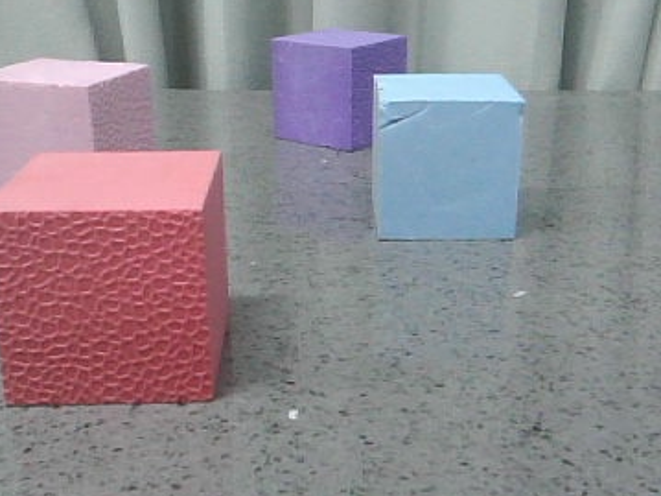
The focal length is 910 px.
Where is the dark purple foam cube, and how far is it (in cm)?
(321, 82), 52.3 cm
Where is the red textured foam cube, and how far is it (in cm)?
(104, 271), 24.9 cm
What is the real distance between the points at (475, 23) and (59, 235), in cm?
52.4
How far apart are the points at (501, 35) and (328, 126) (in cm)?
22.4
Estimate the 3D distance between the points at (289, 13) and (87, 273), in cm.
58.6
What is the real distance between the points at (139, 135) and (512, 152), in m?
0.188
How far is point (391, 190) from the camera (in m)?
0.383
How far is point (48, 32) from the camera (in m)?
0.681
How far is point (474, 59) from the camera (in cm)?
69.9
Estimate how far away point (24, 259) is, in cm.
24.7
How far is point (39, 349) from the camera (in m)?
0.257
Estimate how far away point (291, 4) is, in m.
0.778
